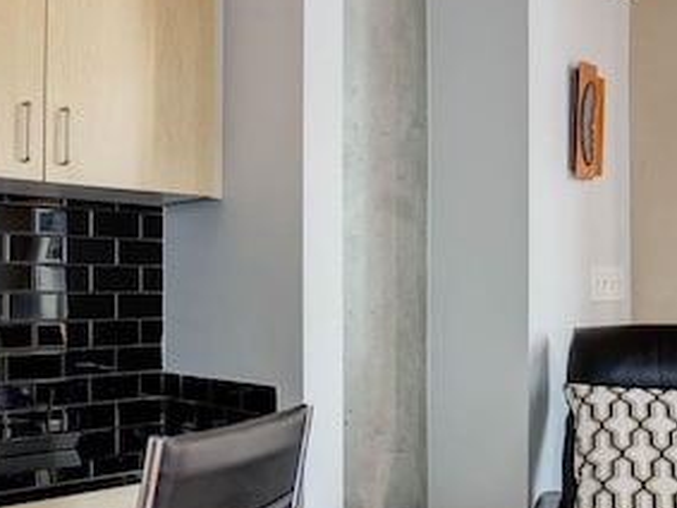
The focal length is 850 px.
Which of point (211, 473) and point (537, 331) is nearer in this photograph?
point (211, 473)

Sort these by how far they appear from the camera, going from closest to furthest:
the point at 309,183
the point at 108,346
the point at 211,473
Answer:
1. the point at 211,473
2. the point at 309,183
3. the point at 108,346

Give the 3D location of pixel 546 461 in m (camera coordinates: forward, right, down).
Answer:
(2.50, 0.63, 0.62)

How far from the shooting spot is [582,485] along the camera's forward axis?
2006 mm

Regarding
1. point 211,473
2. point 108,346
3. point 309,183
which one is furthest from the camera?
point 108,346

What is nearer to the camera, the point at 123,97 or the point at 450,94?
the point at 123,97

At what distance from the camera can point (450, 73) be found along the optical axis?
8.84 ft

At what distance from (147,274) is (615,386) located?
54.9 inches

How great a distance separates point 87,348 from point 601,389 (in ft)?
4.68

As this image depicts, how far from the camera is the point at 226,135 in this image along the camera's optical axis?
7.66ft

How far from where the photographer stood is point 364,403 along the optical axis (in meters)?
2.58

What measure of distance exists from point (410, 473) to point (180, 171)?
1199mm

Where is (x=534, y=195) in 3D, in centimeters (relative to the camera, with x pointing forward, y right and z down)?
(247, 58, -17)

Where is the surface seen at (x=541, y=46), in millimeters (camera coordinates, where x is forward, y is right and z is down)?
(2513, 609, -614)

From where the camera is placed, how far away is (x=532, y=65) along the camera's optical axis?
249 cm

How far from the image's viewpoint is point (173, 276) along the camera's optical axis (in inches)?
101

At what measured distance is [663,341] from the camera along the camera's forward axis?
2282 millimetres

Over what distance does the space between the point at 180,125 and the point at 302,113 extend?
1.19 ft

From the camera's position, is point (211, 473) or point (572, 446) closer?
point (211, 473)

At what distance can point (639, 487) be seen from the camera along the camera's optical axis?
1943mm

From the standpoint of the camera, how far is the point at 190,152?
2.28m

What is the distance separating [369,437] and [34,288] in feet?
3.46

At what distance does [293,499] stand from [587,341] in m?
1.05
